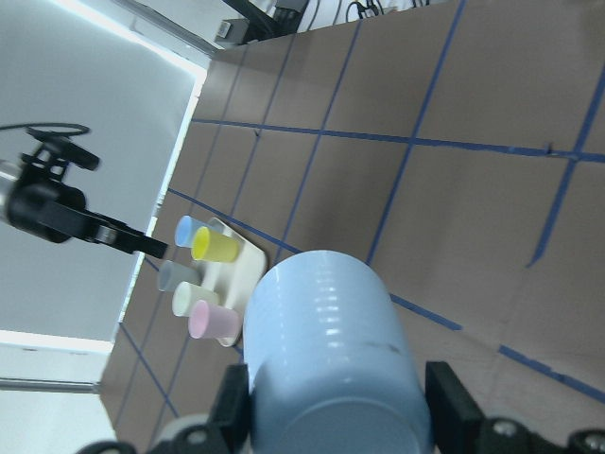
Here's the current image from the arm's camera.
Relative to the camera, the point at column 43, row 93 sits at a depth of 149 centimetres.
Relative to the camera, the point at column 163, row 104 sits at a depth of 170 centimetres.
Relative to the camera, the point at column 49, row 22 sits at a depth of 144 centimetres.
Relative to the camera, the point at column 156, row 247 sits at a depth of 55 centimetres.
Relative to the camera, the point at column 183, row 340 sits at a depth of 112 centimetres.
